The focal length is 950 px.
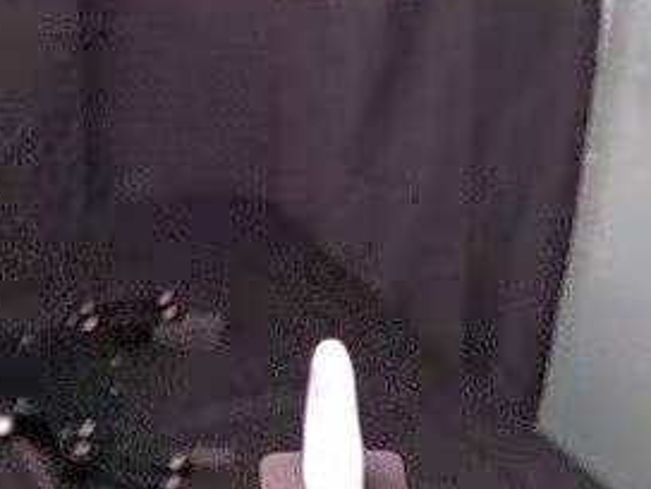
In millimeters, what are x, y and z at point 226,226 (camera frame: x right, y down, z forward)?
(-96, -18, 909)

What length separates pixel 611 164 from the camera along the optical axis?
946 mm

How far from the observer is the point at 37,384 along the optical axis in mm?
443

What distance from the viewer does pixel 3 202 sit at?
88.3 centimetres

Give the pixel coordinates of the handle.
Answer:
[329, 391]

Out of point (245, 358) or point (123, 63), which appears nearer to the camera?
point (245, 358)

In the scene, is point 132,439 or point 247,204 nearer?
point 132,439

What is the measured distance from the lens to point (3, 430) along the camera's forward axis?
0.436 metres

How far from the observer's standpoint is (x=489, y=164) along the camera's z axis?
3.167 feet

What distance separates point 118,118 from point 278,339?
0.295m

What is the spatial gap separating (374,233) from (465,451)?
407mm

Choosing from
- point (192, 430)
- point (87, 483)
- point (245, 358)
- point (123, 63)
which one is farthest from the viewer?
point (123, 63)

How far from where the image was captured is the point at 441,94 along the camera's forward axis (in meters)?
0.942

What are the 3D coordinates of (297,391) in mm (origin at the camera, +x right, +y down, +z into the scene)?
(-20, 100, 670)

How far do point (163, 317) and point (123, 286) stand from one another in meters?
0.308

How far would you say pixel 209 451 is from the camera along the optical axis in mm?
443

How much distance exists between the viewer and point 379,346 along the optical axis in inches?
28.99

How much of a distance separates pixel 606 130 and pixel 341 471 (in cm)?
85.2
